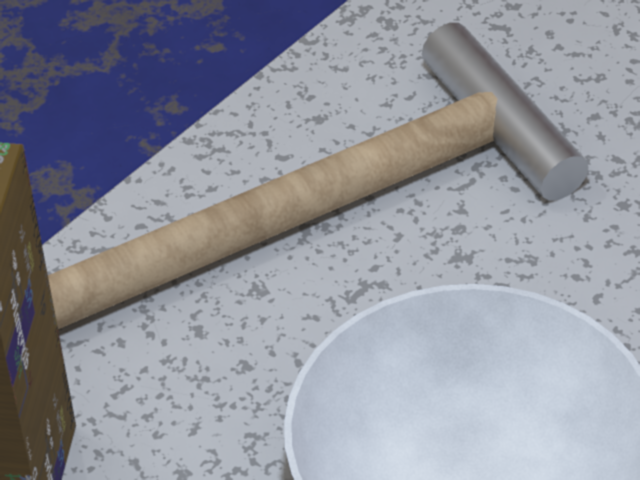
From this vantage point, how far off is the hammer @ (340, 180)? In centimetres, please.
110.1 centimeters
is the camera less than 200 centimeters away from the spot at pixel (494, 390)
Yes or no?
yes
Give me the depth of the spot at pixel (373, 364). In centimetres, please.
102.4 centimeters
For the log: distance between the spot at pixel (494, 390) and the hammer @ (340, 180)? In centimetres, please.
13.6 centimeters
